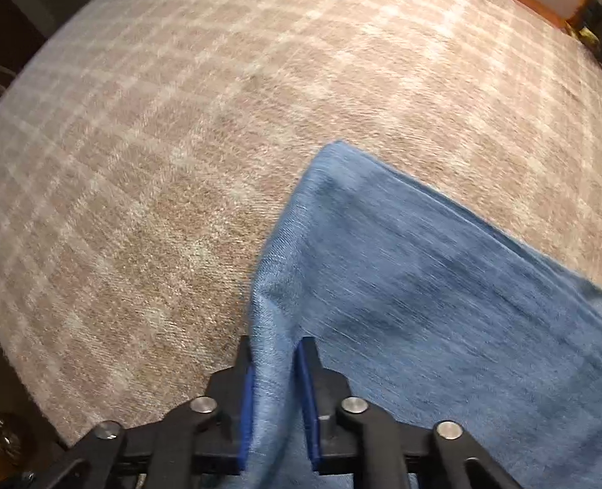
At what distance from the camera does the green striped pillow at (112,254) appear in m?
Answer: Not in this picture.
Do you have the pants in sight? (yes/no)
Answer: Yes.
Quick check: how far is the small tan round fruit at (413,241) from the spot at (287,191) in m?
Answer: No small tan round fruit in view.
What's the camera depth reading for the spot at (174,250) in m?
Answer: 0.148 meters.
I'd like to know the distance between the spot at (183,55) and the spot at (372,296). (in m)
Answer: 0.200 meters.
